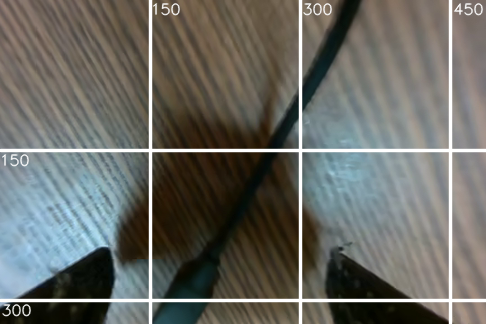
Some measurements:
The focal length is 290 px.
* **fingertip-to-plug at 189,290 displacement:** left 11 millimeters, then down 10 millimeters, then back 1 millimeter
